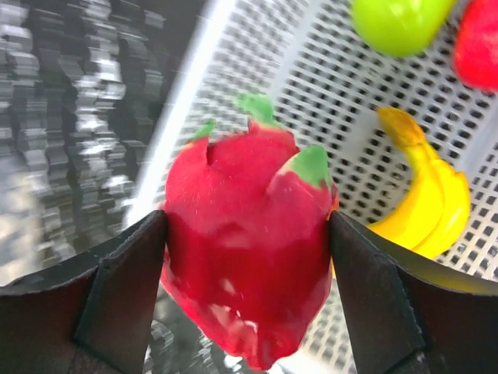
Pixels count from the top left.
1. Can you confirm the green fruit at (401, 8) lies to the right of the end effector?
Yes
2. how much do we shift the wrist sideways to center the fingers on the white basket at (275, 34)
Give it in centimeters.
From here, 2.4 centimeters right.
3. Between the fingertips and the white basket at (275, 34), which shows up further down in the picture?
In the picture, the fingertips appear further down.
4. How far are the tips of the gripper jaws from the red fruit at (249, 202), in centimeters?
That's about 2.5 centimeters.
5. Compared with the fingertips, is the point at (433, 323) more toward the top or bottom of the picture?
The point at (433, 323) is nearer the bottom of the picture than the fingertips.
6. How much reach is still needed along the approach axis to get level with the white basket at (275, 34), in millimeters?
209 millimeters in the pointing direction.
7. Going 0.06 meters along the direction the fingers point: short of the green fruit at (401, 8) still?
Yes
